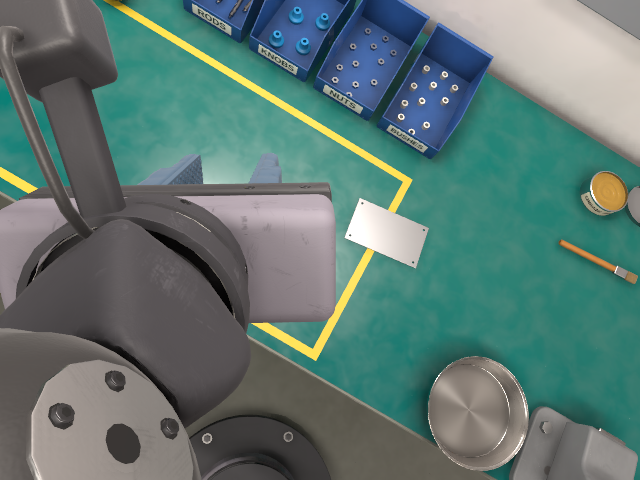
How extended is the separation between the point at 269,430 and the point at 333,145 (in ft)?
2.869

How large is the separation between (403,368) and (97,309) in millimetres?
651

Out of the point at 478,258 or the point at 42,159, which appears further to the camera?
the point at 478,258

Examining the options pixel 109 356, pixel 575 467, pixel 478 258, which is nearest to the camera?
pixel 109 356

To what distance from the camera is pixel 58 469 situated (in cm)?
6.4

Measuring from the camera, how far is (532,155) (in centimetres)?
83.6

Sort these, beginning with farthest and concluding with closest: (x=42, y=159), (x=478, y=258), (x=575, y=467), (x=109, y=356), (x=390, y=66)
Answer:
1. (x=390, y=66)
2. (x=478, y=258)
3. (x=575, y=467)
4. (x=42, y=159)
5. (x=109, y=356)

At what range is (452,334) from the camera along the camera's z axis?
2.408ft

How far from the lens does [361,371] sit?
0.696 meters

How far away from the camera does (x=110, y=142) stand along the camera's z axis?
2.314ft

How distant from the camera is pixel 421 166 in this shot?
791 mm

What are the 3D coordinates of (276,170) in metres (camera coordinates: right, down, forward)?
(-0.026, -0.041, 0.289)

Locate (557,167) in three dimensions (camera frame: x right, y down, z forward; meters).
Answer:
(0.411, -0.125, 0.840)

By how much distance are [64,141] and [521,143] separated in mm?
832

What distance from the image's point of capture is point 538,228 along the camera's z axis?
2.640ft

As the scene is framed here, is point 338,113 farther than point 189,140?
Yes

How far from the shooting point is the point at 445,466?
1425mm

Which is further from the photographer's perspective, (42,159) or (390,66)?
(390,66)

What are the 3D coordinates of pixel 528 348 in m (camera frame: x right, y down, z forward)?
(0.323, 0.168, 0.752)

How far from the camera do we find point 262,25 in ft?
2.542

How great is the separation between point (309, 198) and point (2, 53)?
10.9 cm

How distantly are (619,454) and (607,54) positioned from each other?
57.6 centimetres

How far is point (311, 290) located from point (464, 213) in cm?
64.8
